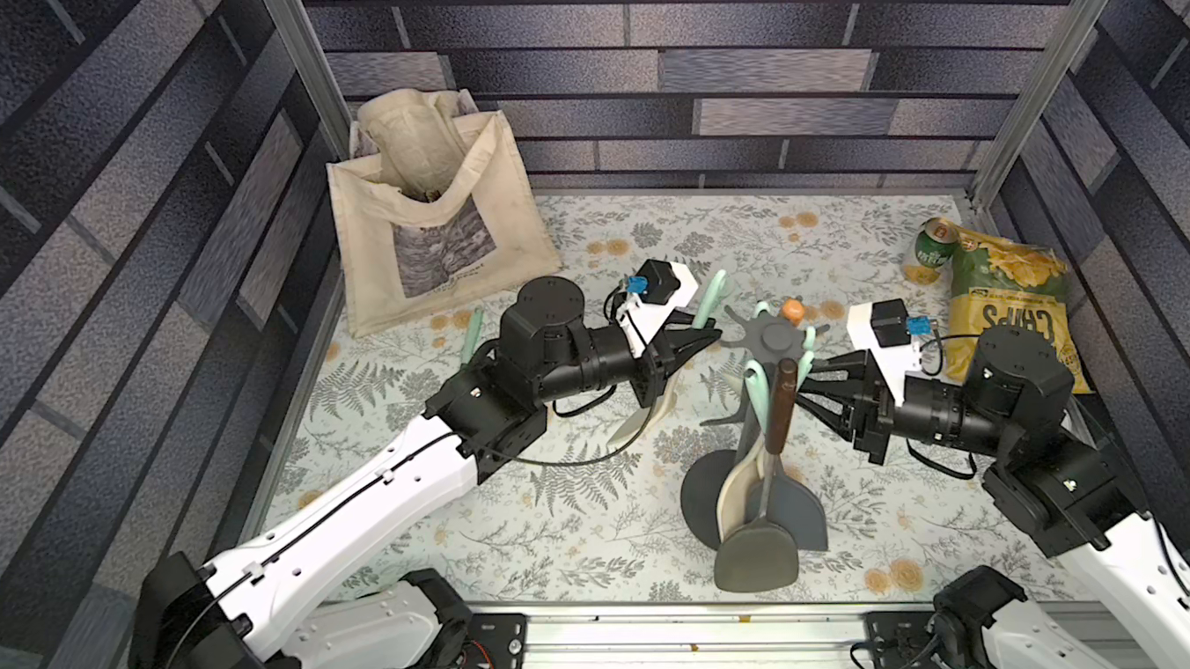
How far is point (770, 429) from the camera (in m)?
0.578
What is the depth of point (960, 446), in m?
0.562
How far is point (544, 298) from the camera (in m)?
0.539
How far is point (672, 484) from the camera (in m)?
0.882
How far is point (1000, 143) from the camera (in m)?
1.169
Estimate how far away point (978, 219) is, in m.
1.254
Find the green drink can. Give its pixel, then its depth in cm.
(938, 237), 102.2 cm
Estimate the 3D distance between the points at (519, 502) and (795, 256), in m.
0.613
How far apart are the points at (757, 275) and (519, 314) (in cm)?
66.7
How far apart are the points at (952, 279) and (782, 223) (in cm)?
30.5
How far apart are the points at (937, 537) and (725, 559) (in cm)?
32.0
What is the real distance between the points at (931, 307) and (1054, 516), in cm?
62.0
